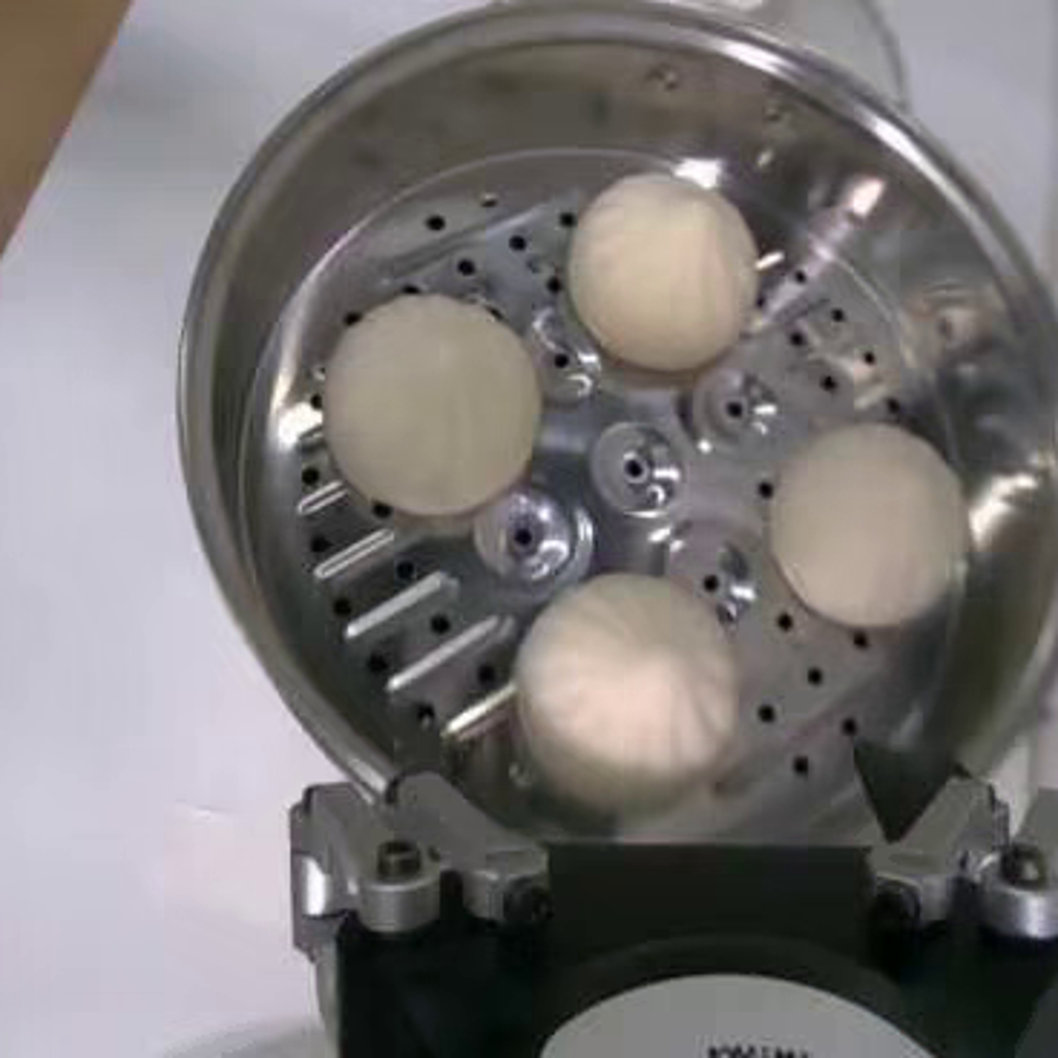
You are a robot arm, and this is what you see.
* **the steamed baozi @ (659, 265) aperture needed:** 70 millimeters
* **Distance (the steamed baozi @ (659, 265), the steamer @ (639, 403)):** 53 millimeters
